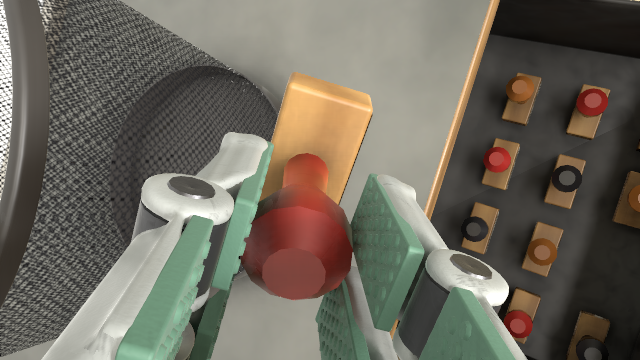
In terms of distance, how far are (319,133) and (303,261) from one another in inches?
2.33

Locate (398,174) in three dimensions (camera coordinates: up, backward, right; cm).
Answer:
(0.5, -42.1, 6.7)

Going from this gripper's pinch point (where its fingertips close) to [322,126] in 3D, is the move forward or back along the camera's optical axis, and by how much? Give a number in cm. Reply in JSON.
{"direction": "forward", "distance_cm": 3.9}

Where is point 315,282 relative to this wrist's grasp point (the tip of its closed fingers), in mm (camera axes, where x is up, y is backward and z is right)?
(-4, 4, 5)

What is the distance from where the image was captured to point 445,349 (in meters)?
0.082

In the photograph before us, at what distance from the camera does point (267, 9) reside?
0.486 meters

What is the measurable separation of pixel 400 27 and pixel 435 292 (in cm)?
37.5

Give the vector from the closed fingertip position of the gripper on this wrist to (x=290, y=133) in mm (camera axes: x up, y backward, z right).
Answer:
(38, -40, -4)

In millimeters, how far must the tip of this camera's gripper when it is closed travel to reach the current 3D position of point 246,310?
367

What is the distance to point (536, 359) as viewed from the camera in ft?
1.957

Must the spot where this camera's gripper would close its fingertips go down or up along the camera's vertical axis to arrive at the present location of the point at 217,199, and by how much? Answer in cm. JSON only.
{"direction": "up", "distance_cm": 1.9}

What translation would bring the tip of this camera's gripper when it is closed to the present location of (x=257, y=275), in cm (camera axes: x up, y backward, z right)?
(-0.2, 0.2, -1.0)

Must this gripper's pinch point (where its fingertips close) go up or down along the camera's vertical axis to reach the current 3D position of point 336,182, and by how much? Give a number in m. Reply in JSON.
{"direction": "up", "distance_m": 0.021}

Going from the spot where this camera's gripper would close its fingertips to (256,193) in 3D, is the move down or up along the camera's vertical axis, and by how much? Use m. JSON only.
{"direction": "up", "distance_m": 0.020}

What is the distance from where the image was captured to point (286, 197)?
0.420ft

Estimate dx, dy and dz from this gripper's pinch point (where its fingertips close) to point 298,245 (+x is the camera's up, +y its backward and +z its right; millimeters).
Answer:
(6, 8, 1)

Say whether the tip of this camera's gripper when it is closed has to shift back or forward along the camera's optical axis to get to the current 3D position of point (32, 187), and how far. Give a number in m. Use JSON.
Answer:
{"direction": "forward", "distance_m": 0.063}

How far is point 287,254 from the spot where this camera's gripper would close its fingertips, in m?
0.009

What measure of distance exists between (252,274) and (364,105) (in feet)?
0.225

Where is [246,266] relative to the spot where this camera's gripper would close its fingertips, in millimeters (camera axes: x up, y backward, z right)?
(0, -1, -13)
